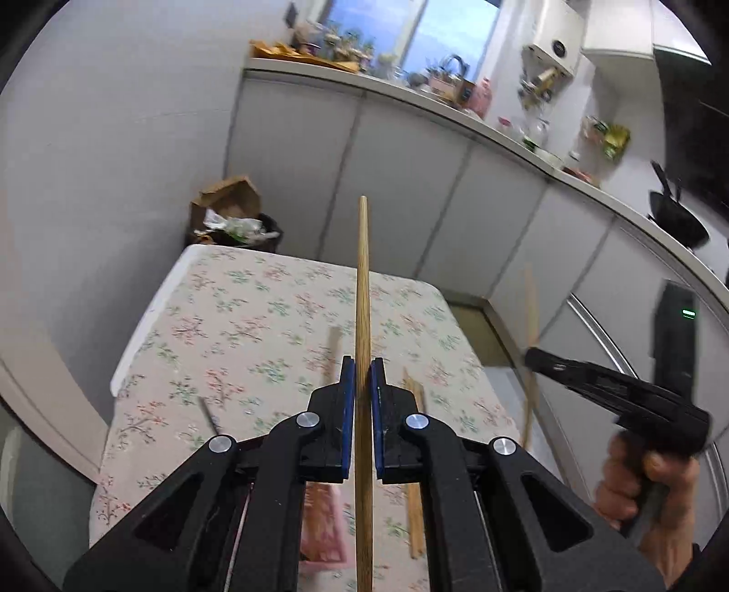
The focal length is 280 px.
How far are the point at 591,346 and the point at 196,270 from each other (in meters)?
1.068

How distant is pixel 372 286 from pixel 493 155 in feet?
2.373

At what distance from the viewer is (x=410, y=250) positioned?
1.071 metres

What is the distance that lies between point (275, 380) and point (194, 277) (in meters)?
0.252

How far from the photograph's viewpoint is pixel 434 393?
41.6 centimetres

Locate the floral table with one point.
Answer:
[255, 319]

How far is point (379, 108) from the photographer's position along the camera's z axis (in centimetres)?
74.0

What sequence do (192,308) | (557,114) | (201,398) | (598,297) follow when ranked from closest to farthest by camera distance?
(201,398) → (192,308) → (598,297) → (557,114)

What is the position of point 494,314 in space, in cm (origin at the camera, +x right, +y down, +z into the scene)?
(60.3, 8.0, 120.2)

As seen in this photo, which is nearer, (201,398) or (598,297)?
(201,398)

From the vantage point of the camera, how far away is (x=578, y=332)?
28.44 inches

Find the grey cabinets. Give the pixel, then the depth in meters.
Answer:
[410,182], 0.906 meters

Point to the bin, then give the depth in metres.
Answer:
(237, 228), 0.624 metres

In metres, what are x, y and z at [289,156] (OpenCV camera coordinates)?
(-0.245, -0.461, 0.811)

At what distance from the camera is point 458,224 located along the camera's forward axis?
101.8cm

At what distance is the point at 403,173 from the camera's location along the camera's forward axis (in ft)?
2.900

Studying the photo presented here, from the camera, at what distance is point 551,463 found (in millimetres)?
671

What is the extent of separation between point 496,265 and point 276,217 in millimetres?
936

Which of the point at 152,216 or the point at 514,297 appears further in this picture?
the point at 514,297

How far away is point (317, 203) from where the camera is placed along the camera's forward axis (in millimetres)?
923
